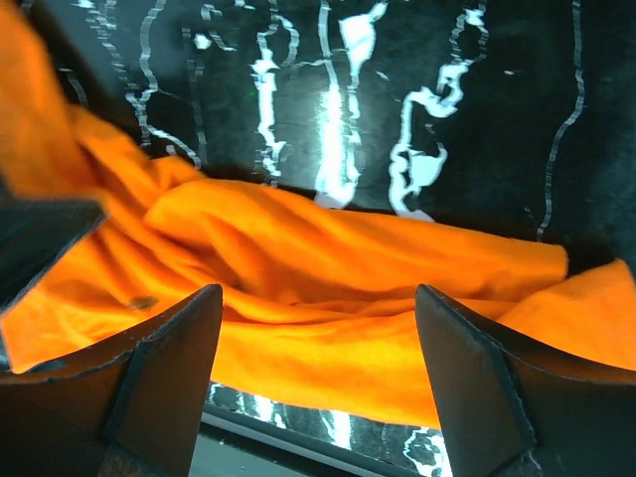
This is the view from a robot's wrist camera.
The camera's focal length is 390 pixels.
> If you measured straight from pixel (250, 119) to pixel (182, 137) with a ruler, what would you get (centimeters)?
4.7 cm.
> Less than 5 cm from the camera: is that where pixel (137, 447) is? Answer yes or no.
No.
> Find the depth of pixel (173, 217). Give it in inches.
8.5 in.
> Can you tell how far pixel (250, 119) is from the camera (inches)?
7.7 in.
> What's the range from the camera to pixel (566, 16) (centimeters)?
13.3 cm.
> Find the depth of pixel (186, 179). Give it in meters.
0.217 m.
